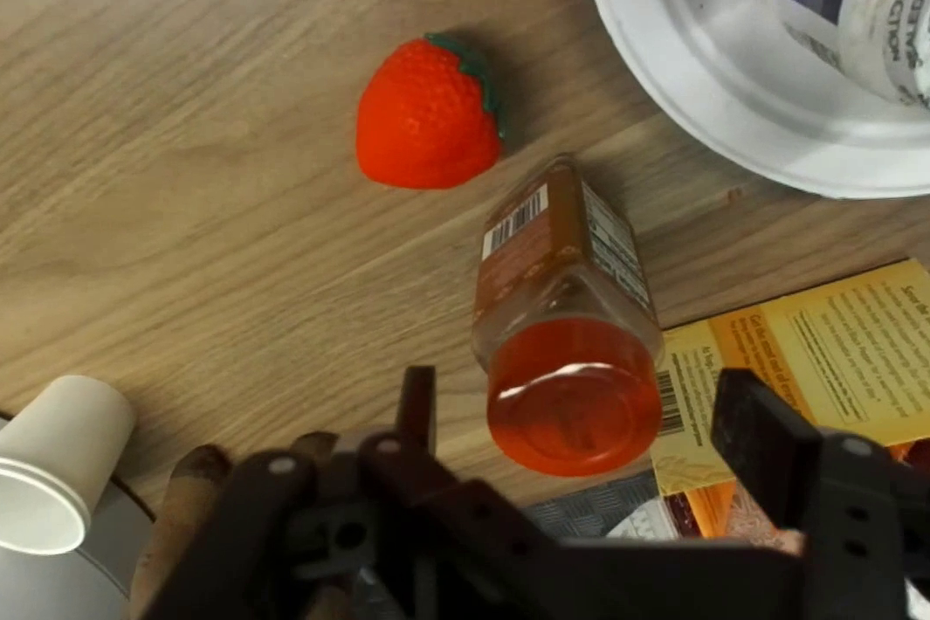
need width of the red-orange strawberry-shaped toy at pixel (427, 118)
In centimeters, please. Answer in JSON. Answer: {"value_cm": 4.5}
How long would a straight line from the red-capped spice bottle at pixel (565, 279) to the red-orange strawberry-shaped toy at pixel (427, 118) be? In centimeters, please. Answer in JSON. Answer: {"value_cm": 6.2}
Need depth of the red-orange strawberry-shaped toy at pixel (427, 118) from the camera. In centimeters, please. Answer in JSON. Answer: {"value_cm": 18.6}
